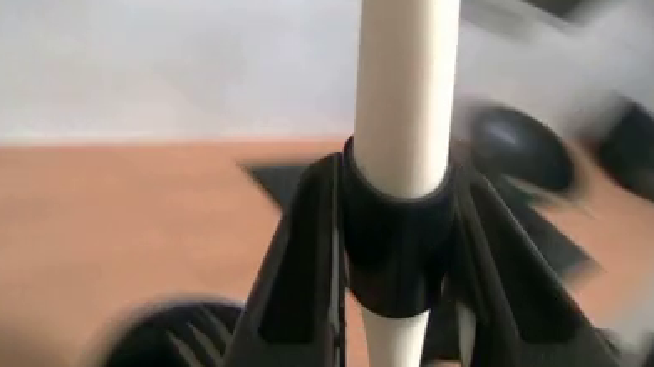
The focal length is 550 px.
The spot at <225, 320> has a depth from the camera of 328 mm.
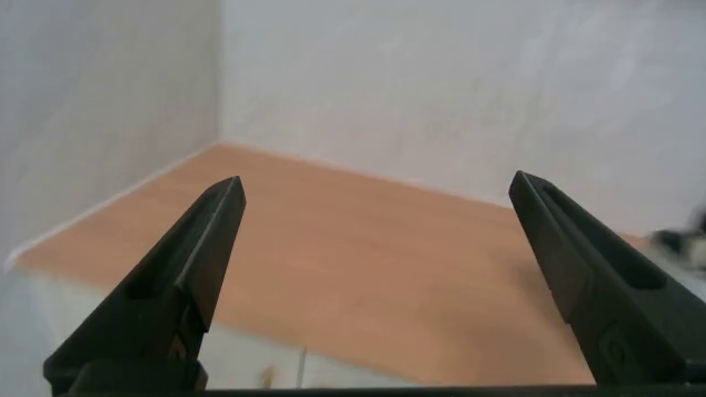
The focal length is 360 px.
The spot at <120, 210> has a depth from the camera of 649 mm.
